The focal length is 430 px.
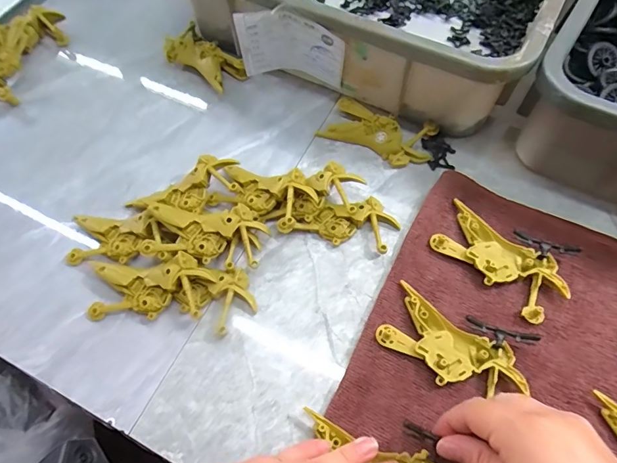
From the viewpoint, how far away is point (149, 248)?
1.093 feet

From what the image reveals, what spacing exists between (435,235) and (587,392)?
0.148 metres

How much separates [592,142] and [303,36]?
25.9cm

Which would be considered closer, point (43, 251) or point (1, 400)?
point (43, 251)

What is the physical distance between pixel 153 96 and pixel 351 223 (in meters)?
0.252

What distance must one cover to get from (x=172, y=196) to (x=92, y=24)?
0.910 feet

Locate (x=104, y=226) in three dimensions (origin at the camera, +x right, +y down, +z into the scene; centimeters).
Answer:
(-17.2, -0.4, 36.1)

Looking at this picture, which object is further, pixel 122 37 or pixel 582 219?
pixel 122 37

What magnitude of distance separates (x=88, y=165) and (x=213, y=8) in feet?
0.644

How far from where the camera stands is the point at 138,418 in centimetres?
30.0

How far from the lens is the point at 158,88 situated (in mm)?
448

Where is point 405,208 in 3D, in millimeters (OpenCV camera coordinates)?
(85, -20, 374)

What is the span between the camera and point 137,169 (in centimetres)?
40.6

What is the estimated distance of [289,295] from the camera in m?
0.339

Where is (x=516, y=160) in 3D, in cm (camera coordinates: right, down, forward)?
(19.3, -6.6, 39.8)

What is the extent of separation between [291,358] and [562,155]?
0.922 feet

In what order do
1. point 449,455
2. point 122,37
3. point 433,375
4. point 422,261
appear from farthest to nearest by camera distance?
point 122,37
point 422,261
point 433,375
point 449,455

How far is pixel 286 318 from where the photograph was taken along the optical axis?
0.331 meters

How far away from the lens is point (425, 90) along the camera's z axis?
375 mm

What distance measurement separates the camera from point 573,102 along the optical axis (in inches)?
11.78

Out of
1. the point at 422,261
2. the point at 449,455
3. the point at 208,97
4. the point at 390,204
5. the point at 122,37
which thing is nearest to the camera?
the point at 449,455

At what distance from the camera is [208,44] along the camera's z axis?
1.483 ft

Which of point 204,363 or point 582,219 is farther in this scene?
point 582,219
